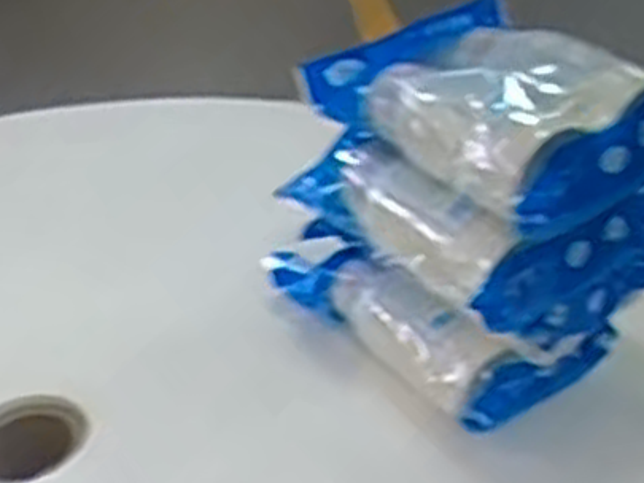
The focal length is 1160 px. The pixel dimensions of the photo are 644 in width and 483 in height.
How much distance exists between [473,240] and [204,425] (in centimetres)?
27.3

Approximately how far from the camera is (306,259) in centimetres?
97.8

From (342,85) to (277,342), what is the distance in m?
0.20

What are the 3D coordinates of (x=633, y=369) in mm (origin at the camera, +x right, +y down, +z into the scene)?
(249, 102, 910)

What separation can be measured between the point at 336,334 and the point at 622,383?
0.24 metres

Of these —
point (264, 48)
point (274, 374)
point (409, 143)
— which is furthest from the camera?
point (264, 48)

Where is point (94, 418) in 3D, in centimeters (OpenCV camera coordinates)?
(-17.6, 13.8, 91.3)

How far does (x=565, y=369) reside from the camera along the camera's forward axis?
0.88 m

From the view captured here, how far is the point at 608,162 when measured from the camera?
2.352 feet

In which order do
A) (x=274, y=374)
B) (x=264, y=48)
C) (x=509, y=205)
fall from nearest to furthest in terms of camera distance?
1. (x=509, y=205)
2. (x=274, y=374)
3. (x=264, y=48)

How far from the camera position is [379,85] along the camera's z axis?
0.80 m

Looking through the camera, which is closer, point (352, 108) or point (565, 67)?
point (565, 67)

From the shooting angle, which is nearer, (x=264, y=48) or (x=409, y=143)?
(x=409, y=143)

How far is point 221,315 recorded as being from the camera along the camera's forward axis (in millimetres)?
909

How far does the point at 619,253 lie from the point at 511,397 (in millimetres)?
134

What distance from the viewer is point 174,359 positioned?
2.980ft

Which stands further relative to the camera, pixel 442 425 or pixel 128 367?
pixel 128 367

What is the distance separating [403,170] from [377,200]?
0.114 feet

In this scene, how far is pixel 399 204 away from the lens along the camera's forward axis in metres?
0.82

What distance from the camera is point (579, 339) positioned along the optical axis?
2.846 ft

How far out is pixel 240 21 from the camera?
1658mm

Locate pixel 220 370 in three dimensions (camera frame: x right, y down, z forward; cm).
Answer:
(-7.7, 9.9, 89.1)

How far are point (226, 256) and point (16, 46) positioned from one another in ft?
3.20
